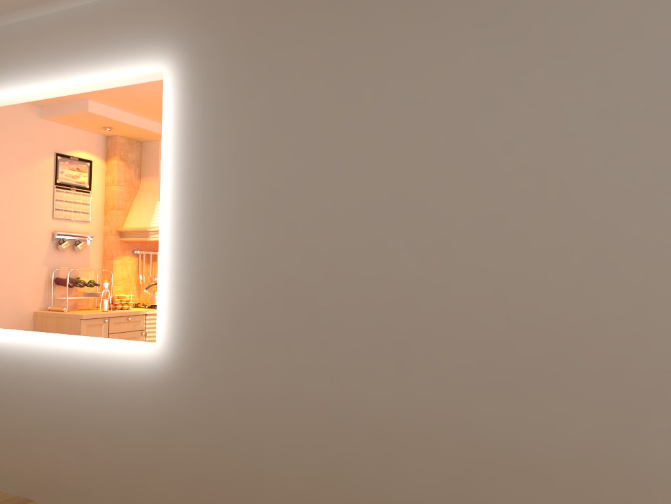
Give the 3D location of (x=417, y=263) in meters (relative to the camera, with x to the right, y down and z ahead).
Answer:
(0.32, 0.04, 2.28)

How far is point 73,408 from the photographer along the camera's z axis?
307 centimetres

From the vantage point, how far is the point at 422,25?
2305 mm

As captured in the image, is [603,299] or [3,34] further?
[3,34]

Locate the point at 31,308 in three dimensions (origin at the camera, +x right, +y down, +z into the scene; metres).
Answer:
(-2.69, 0.50, 5.13)

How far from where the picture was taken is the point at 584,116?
2.03 metres

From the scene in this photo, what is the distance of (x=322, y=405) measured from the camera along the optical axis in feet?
7.98

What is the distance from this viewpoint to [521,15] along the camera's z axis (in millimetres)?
2138

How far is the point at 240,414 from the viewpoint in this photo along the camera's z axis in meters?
2.61

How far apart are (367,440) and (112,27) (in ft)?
7.99

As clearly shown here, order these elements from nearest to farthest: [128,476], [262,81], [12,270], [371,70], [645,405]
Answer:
[645,405]
[371,70]
[262,81]
[128,476]
[12,270]

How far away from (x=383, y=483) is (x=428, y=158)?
4.25 ft

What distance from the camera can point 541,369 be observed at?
2062mm

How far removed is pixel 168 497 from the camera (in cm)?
277

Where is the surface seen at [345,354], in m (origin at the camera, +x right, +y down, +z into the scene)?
(0.04, 0.42, 2.40)

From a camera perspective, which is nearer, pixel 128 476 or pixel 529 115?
pixel 529 115

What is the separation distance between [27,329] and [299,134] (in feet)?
12.5

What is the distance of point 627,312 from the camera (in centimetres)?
195

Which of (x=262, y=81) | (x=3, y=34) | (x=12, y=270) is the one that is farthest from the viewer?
(x=12, y=270)

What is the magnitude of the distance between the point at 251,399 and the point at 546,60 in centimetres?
183

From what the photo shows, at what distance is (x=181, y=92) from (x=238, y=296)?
1041mm

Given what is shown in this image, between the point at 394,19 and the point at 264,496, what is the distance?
2.09 meters
